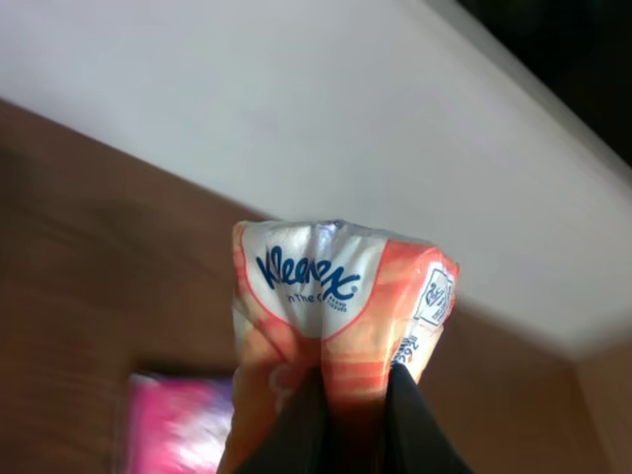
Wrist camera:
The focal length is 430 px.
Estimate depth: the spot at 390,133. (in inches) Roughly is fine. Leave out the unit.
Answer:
21
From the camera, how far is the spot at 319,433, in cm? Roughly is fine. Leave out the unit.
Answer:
6
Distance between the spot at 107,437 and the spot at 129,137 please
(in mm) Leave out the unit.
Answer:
349
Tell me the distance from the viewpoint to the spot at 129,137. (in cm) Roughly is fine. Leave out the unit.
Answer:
56
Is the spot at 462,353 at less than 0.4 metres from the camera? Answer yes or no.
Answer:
no
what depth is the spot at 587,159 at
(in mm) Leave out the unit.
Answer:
574
